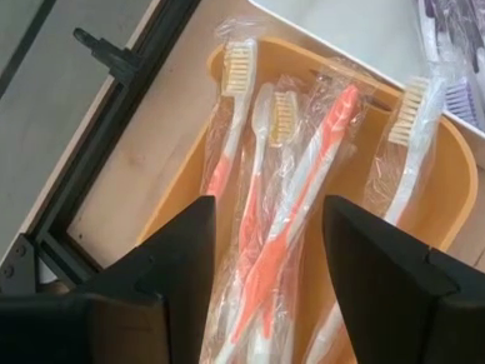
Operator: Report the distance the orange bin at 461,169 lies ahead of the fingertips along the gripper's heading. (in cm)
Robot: 5.2 centimeters
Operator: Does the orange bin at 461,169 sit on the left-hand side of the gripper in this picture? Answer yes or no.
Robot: no
